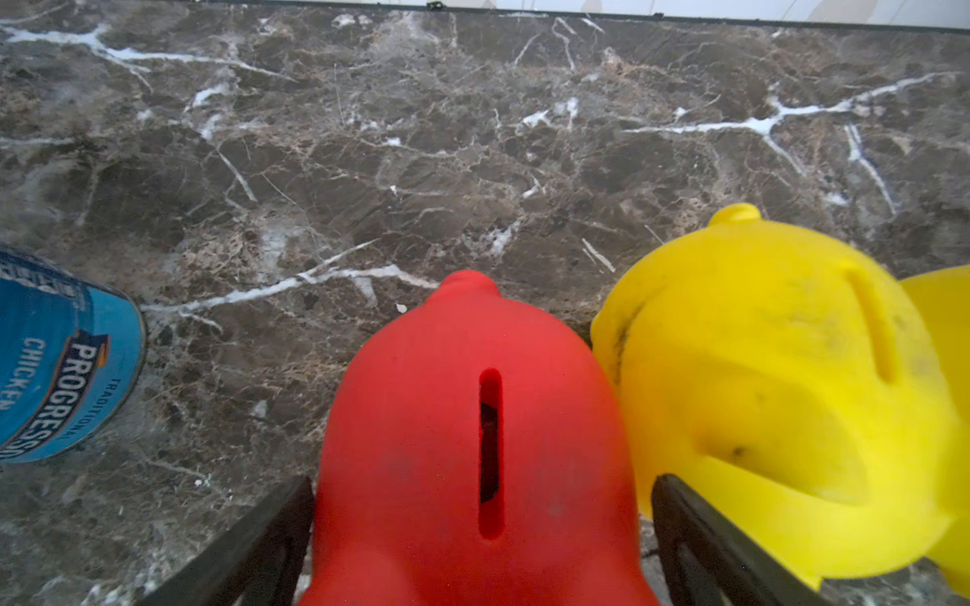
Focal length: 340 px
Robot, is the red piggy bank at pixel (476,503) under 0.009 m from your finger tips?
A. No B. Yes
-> A. No
